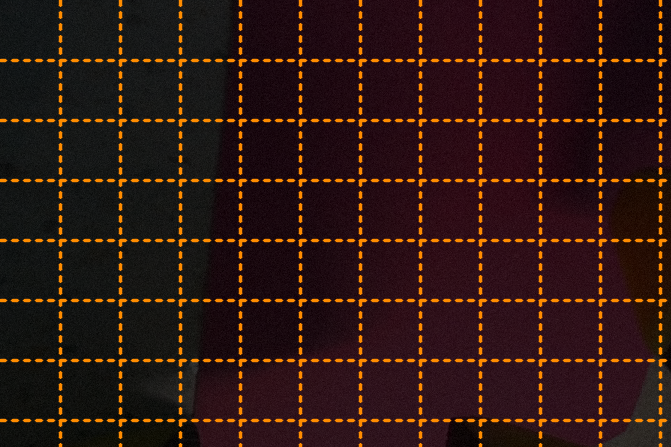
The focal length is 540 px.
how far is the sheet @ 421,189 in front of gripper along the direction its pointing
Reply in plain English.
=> Around 3.1 centimeters forward.
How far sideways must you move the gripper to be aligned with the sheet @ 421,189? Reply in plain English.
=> It comes to 2.0 centimeters right.
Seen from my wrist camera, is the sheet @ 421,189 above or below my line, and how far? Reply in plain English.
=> 3.5 centimeters up relative to the gripper axis.
